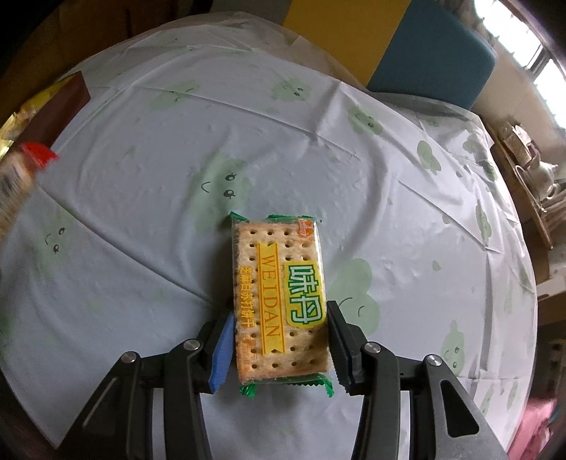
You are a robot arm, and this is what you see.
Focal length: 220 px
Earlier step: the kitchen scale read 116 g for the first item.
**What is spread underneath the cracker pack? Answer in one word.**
Tablecloth

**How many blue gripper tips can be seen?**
Two blue tips.

**Are the camera and the point at [240, 413] less than 200 mm apart? Reply YES or NO.**
YES

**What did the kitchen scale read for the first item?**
The kitchen scale read 116 g.

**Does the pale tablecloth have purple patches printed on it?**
No, the patches are green.

**which one is more distant the Weidan cracker pack at [279, 300] or the point at [356, 302]**
the point at [356, 302]

**Hey, which is nearer the camera, the point at [193, 306] or the tablecloth at [318, 148]?**
the point at [193, 306]

